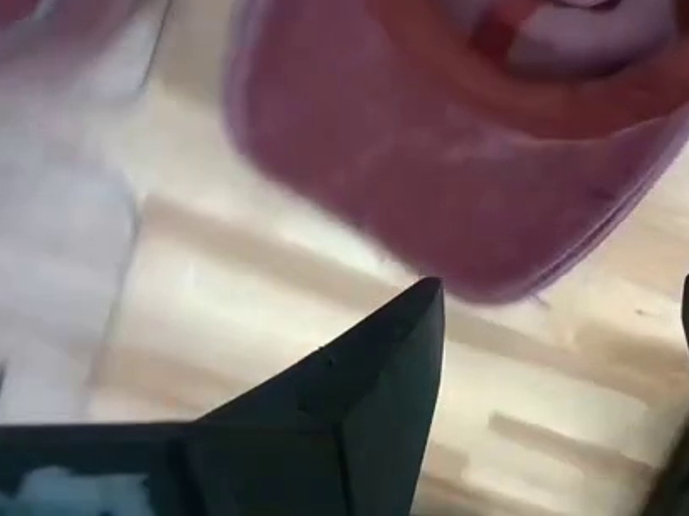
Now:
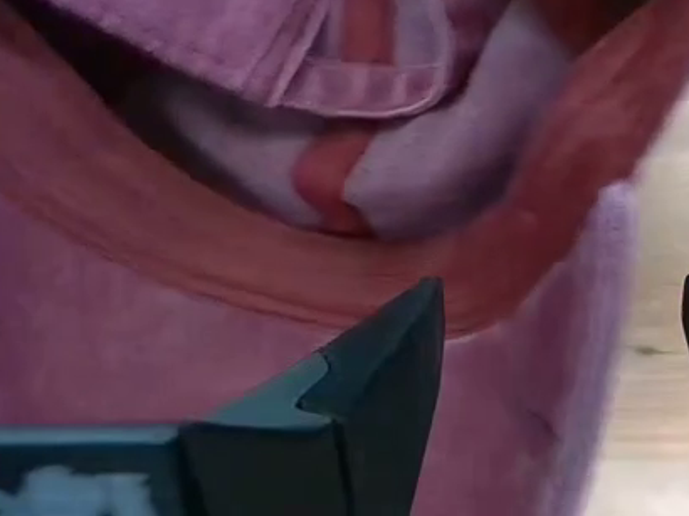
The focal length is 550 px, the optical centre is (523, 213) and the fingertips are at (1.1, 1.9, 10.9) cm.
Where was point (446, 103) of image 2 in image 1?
[595, 9]
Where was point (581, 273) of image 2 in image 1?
[669, 126]
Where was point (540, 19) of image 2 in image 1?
out of view
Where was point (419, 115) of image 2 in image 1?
[576, 7]
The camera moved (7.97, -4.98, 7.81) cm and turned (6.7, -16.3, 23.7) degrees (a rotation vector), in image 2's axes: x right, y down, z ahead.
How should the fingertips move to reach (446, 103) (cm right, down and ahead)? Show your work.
Same point in image 1: (595, 9)
Lens distortion: small
Corrected for the turn = (595, 9) rotated by (-6.7, 16.3, -23.7) degrees = (674, 25)
Shift in x = 674 − 446 = 228 px
Pixels from centre = 674 − 523 = 151 px
Depth = (focal length × move right − pixels from centre × move ahead) / shift = (550 × 7.97 − 151 × 7.81) / 228 = (4383.5 − 1179.31) / 228 = 3204.19 / 228 = 14.1 cm
Right of the camera = (x − centre x) × depth / focal length = (446 − 523) × 14.1 / 550 = -2.0 cm
Down from the camera = (y − centre y) × depth / focal length = (103 − 213) × 14.1 / 550 = -2.8 cm
Offset = (right, down, depth) − fingertips = (-2.0, -2.8, 14.1) − (1.1, 1.9, 10.9) = (-3.1, -4.7, 3.2) cm
If I closed now, would that point be between the fingertips? no
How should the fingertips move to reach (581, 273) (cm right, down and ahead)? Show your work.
Same point in image 1: (669, 126)
Lens distortion: small
Corrected for the turn = (669, 126) rotated by (-6.7, 16.3, -23.7) degrees = (805, 93)
Shift in x = 805 − 581 = 224 px
Pixels from centre = 805 − 523 = 282 px
Depth = (focal length × move right − pixels from centre × move ahead) / shift = (550 × 7.97 − 282 × 7.81) / 224 = (4383.5 − 2202.42) / 224 = 2181.08 / 224 = 9.7 cm
Right of the camera = (x − centre x) × depth / focal length = (581 − 523) × 9.7 / 550 = 1.0 cm
Down from the camera = (y − centre y) × depth / focal length = (273 − 213) × 9.7 / 550 = 1.1 cm
Offset = (right, down, depth) − fingertips = (1.0, 1.1, 9.7) − (1.1, 1.9, 10.9) = (-0.1, -0.8, -1.2) cm
If I closed now, would that point be between the fingertips? maybe
